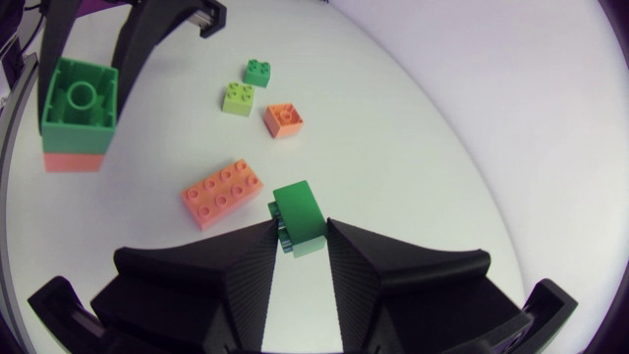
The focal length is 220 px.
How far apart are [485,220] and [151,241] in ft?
1.891

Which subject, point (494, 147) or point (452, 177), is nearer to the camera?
point (452, 177)

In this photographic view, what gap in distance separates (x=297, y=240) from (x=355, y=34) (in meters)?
0.659

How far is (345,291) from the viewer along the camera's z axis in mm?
74

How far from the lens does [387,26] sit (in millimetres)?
590

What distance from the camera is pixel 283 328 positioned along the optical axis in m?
0.144

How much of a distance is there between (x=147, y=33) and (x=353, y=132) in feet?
0.903

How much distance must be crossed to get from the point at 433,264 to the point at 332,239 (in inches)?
2.60

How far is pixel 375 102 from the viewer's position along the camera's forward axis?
384mm

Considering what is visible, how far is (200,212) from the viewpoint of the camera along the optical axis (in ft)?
0.489

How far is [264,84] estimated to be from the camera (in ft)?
0.905

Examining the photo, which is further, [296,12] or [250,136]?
[296,12]

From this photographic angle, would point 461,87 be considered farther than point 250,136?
Yes

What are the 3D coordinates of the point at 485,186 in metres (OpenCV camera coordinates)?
(0.482, 0.055, 0.460)

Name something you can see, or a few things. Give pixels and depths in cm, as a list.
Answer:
- single green brick (295, 206): 12.5 cm

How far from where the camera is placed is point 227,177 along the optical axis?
0.573 feet

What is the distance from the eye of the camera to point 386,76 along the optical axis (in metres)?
0.489

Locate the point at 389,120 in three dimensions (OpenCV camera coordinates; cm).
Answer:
(14.8, -8.0, 37.2)
